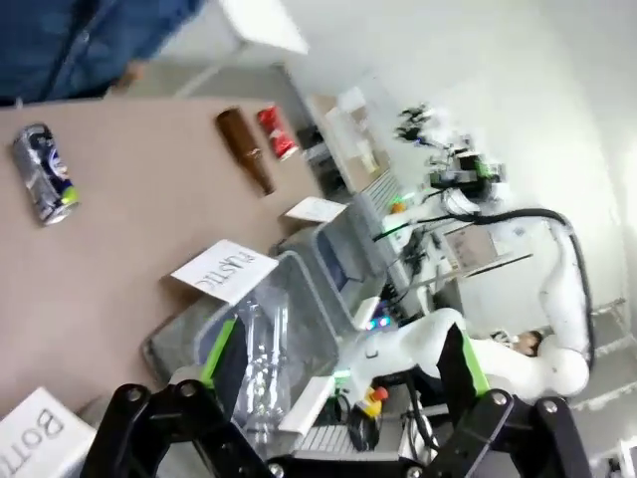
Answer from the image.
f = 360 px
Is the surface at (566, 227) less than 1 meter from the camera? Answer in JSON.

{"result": true}

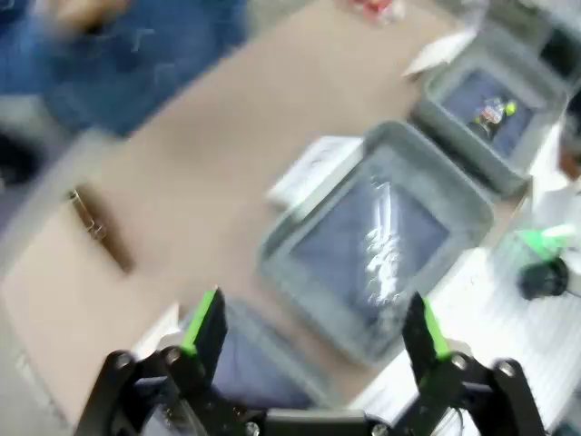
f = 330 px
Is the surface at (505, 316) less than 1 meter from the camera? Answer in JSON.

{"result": true}

